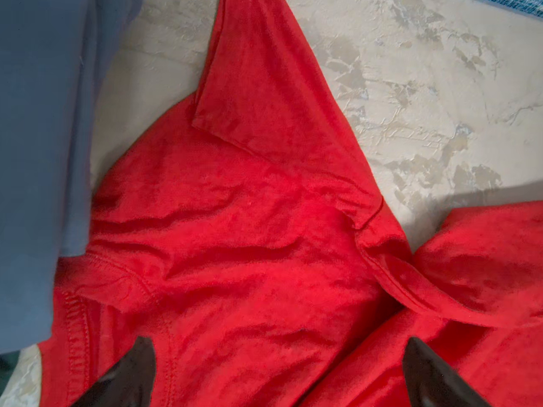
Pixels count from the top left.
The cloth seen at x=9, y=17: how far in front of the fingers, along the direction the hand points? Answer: around 3.3 inches
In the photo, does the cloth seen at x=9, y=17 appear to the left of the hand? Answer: yes
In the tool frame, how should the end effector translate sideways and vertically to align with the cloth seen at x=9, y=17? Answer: left: 4.6 inches, up: 3.7 inches
